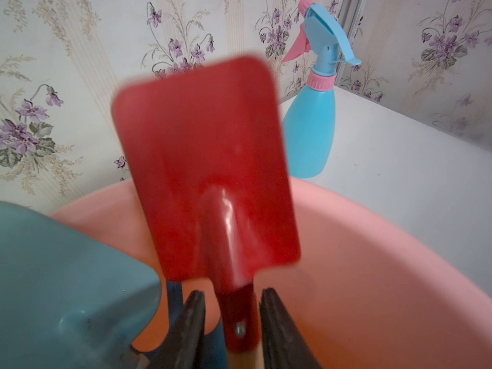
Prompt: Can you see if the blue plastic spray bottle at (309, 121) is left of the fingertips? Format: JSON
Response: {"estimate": false}

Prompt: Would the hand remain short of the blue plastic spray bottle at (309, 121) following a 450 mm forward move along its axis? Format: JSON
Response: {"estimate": false}

